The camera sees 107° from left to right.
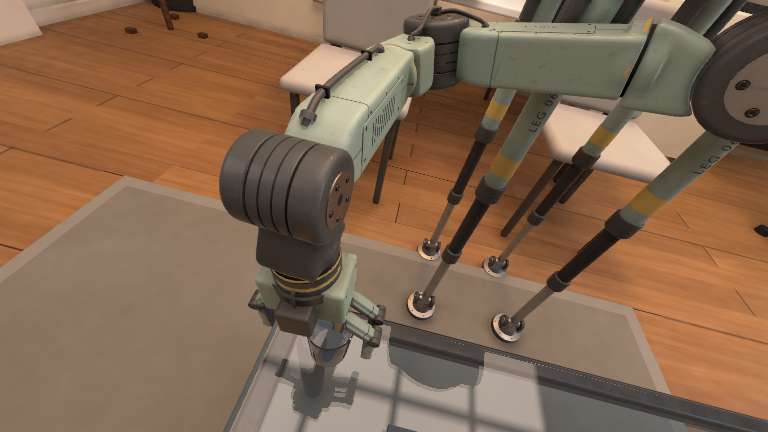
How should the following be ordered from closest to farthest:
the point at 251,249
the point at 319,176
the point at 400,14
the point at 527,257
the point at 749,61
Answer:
the point at 319,176
the point at 749,61
the point at 251,249
the point at 400,14
the point at 527,257

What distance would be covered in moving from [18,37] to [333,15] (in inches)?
82.96

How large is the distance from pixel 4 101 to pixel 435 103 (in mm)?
2327

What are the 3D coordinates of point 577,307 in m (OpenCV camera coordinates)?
(0.735, 0.348, 1.092)

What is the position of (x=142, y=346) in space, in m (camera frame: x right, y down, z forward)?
(-0.647, 0.349, 0.770)

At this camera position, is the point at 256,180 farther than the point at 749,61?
No

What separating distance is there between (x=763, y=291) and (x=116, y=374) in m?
2.538

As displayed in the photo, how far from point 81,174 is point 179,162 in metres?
0.331

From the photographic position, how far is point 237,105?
1.669 m

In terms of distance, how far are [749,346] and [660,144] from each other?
1.451m

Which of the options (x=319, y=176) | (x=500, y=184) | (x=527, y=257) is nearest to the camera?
(x=319, y=176)

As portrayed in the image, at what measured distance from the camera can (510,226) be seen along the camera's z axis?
4.086 ft

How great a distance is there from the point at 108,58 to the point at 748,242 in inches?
153.90

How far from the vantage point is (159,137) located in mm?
1369

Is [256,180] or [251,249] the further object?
[251,249]

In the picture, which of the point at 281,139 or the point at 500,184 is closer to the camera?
the point at 281,139

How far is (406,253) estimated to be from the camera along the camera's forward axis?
113.0 centimetres

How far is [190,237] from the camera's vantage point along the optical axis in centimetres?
101.6

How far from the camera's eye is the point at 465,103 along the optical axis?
7.303ft

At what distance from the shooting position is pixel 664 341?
1077 mm

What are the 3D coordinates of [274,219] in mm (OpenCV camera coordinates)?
(-67, 2, 177)

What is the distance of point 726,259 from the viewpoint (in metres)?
1.469

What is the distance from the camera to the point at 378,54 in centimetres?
32.3
